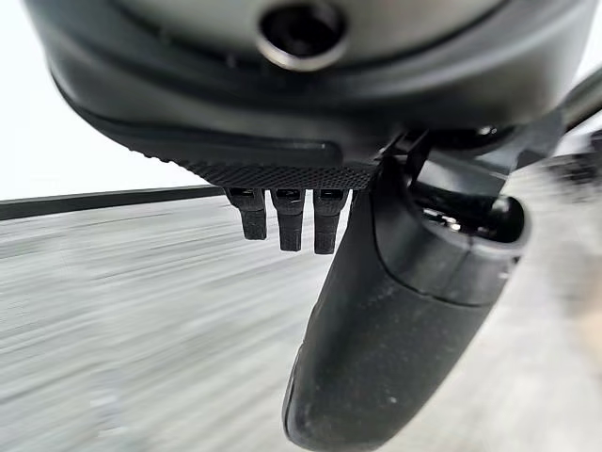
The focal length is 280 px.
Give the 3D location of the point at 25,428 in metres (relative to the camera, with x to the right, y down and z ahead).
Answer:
(-0.435, 0.288, 0.414)

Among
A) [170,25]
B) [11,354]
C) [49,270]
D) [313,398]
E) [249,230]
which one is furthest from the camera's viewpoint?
[49,270]

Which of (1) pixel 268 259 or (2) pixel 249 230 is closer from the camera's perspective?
(2) pixel 249 230

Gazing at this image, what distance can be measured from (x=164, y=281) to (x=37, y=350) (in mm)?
220

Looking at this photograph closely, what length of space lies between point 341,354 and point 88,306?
0.619 meters

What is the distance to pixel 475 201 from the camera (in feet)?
0.197

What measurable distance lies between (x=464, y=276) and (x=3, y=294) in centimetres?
69.0

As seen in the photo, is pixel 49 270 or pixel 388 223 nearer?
pixel 388 223

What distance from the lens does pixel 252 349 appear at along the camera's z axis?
0.643 m

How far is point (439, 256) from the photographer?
6.1 centimetres

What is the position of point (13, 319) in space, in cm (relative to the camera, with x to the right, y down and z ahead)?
(-49.5, 13.5, 46.0)

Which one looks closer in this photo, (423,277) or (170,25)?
(170,25)

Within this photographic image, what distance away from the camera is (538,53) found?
40mm

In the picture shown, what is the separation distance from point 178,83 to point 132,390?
62.0 cm

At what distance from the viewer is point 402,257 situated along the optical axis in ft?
0.215

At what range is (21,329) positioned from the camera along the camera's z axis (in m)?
0.461

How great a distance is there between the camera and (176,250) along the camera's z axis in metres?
0.650

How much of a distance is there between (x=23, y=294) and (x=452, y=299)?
67.7 centimetres

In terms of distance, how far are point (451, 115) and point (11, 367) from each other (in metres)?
0.669

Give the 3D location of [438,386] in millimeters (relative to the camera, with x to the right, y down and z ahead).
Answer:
(34, 41, 79)

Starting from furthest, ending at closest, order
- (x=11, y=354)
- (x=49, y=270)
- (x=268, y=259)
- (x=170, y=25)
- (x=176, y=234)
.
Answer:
(x=268, y=259) → (x=176, y=234) → (x=49, y=270) → (x=11, y=354) → (x=170, y=25)

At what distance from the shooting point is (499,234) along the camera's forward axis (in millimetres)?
61

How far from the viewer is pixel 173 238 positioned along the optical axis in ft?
2.160
